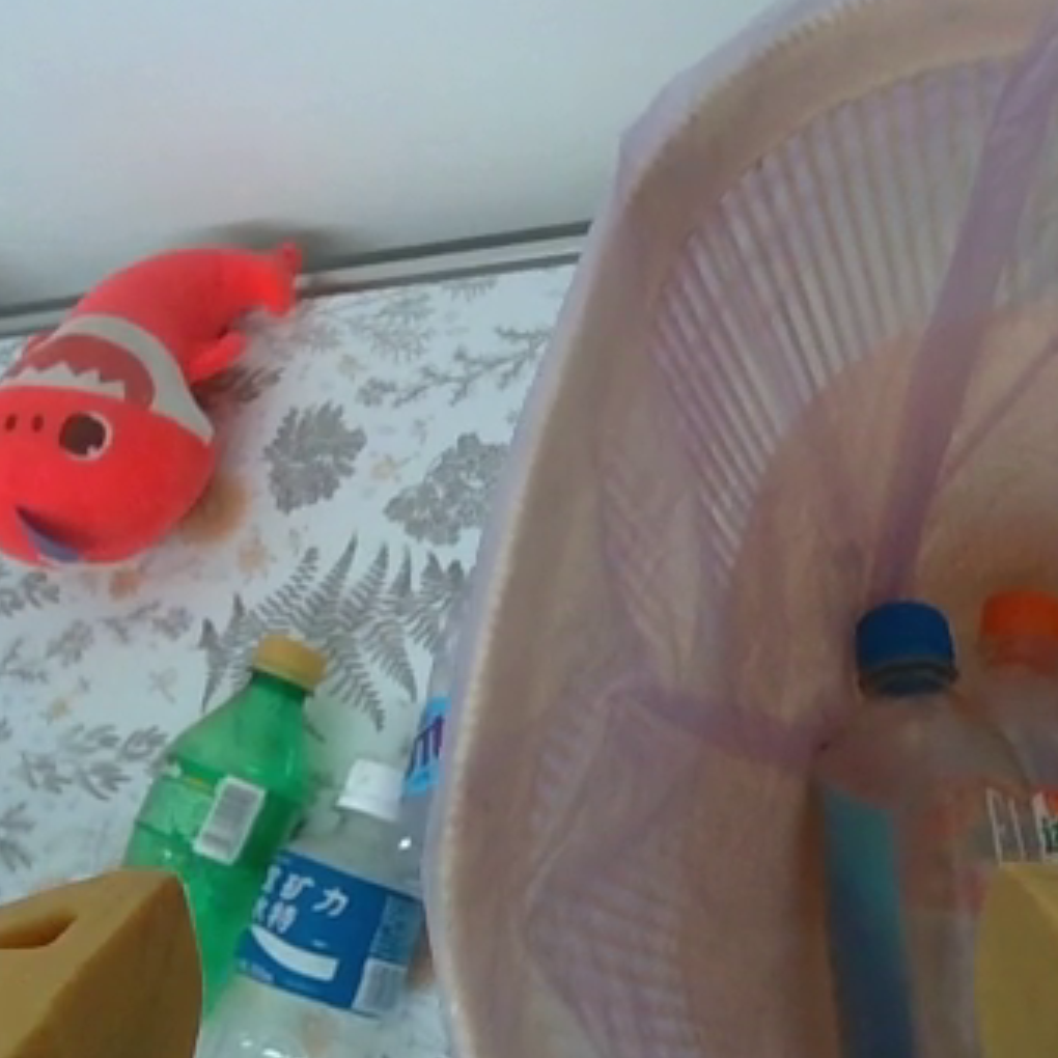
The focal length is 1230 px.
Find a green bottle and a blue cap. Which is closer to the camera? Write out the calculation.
Green bottle: at (234, 788), depth ≈ 49.1 cm
Blue cap: at (903, 648), depth ≈ 39.1 cm
Comparison: 39.1 < 49.1
Closer to the camera: blue cap
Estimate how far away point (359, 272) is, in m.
0.686
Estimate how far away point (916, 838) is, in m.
0.363
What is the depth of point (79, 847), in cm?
56.7
